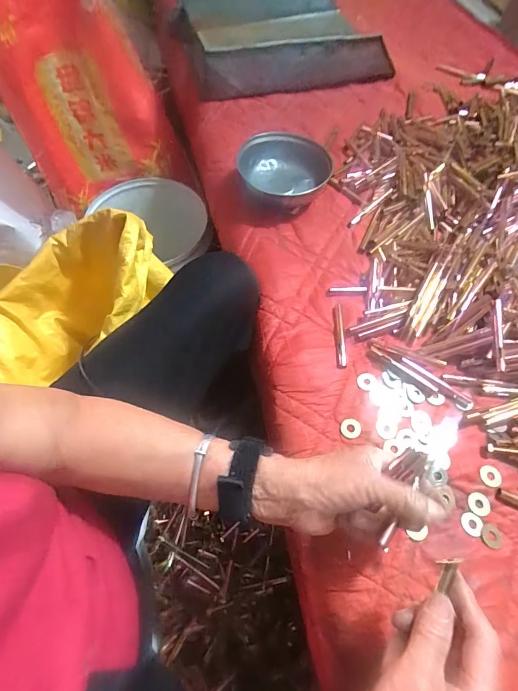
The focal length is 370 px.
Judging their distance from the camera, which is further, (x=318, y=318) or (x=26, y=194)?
(x=26, y=194)

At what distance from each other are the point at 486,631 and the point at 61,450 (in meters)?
0.323

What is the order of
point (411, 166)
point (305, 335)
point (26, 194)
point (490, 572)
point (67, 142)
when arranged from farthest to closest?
point (26, 194) → point (67, 142) → point (411, 166) → point (305, 335) → point (490, 572)

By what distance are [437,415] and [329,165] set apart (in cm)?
40.6

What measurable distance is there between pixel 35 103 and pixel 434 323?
811 mm

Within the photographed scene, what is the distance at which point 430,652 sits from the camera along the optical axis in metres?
0.237

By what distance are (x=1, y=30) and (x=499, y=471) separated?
95.2cm

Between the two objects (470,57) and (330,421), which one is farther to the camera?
(470,57)

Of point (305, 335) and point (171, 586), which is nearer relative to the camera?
point (305, 335)

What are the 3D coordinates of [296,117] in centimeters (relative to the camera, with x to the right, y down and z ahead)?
(7.1, -43.1, 69.9)

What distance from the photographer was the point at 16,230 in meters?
0.864

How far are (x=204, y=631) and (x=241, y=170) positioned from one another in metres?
0.725

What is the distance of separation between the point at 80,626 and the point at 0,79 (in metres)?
0.910

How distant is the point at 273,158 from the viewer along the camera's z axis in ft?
1.951

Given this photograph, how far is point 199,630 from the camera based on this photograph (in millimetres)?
596

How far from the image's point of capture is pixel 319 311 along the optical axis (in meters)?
0.485

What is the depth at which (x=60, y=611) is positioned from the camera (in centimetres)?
25.6

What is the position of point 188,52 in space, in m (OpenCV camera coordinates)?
(-0.148, -0.616, 0.778)

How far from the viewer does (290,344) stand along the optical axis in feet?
1.500

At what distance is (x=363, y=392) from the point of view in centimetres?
43.3

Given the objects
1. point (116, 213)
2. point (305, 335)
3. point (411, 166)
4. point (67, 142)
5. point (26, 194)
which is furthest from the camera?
point (26, 194)

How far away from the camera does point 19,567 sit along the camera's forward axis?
0.231 metres

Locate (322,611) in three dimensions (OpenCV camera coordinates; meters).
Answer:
(0.059, 0.247, 0.343)
